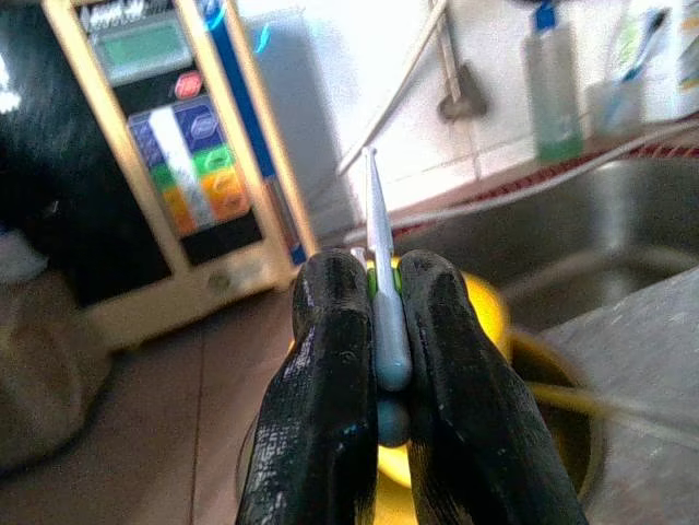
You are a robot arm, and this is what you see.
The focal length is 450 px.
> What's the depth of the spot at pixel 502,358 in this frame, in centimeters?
About 6.9 centimeters
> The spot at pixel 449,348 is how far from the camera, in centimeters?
About 6.8 centimeters
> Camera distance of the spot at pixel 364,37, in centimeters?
About 55.7 centimeters
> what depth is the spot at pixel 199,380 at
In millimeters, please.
About 346 millimeters
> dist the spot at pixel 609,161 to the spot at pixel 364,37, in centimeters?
About 36.9 centimeters
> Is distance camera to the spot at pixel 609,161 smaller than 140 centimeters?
Yes
